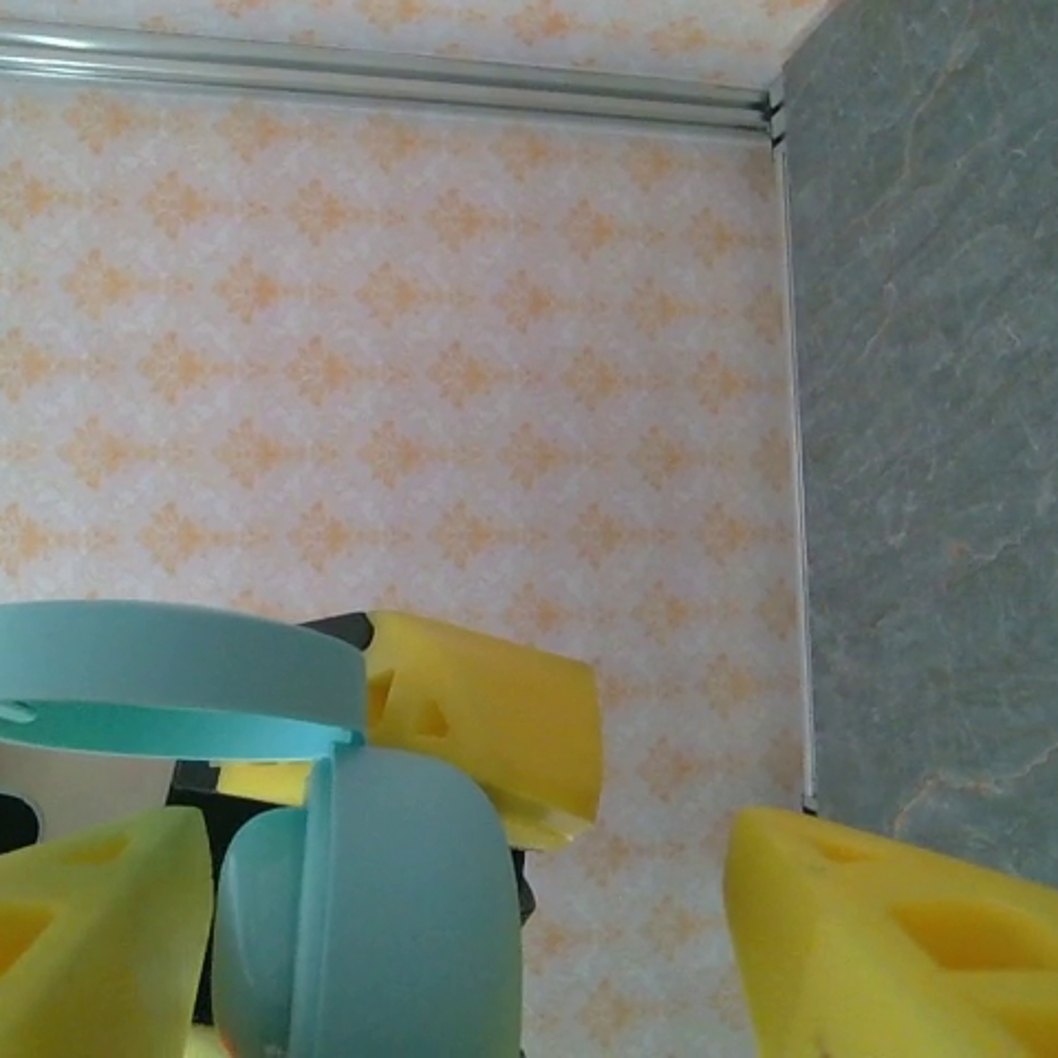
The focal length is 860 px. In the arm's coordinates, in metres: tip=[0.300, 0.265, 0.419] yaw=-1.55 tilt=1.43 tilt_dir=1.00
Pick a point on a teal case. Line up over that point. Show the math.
Teal case: pixel (380, 904)
Where the gripper would land: (534, 843)
Gap right in the image ~ 0.029 m, ignoring height (the point only appears left of the landing spot because of the viewpoint)
Gap up in the image ~ 0.003 m
Image right, in the arm's axes = (cos(yaw), sin(yaw)) = (cos(-1.55), sin(-1.55)) = (0.021, -1.000)
Image up, in the arm's axes = (-sin(yaw), cos(yaw)) = (1.000, 0.021)
Move = gap right * image right + gap up * image up = 0.029 * (0.021, -1.000) + 0.003 * (1.000, 0.021) = (0.004, -0.029) m
New position = tip + move = (0.300, 0.265) + (0.004, -0.029) = (0.304, 0.236) m
Distance to move = sqrt(0.004**2 + (-0.029)**2) = 0.029 m
Lined up to begin with (within 0.02 m)? 0.029 >= 0.02, so no
